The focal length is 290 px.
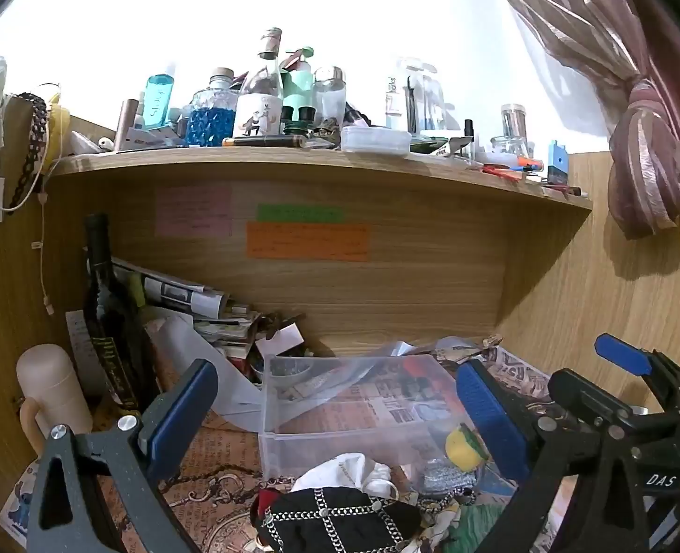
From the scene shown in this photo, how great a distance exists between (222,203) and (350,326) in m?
0.315

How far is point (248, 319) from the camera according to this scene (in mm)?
405

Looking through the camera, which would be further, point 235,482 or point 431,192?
point 431,192

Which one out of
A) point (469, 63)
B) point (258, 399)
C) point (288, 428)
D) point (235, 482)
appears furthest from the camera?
point (469, 63)

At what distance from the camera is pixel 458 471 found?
22.7cm

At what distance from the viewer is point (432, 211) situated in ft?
1.638

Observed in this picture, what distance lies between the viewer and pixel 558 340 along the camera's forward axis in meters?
0.389

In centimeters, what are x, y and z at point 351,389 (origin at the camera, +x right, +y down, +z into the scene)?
(1.9, 18.2, 44.0)

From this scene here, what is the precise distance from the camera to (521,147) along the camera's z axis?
0.376 metres

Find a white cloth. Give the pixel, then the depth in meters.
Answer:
(351, 474), 0.228 meters

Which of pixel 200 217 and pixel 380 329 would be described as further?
pixel 380 329

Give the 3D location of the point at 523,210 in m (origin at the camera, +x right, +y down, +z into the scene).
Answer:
(0.369, -0.133, 0.483)

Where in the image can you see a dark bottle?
(107, 315)

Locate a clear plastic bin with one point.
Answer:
[290,440]

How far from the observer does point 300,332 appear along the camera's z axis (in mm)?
513

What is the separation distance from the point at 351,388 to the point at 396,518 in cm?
27.3

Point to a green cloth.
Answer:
[469,534]

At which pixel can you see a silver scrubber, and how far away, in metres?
[445,481], 0.225 metres

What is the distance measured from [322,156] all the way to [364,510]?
0.309 m

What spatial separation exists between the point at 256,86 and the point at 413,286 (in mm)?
423

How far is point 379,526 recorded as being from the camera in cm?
16.6

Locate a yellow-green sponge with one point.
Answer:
[463,448]

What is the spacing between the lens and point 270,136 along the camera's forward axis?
9.37 inches
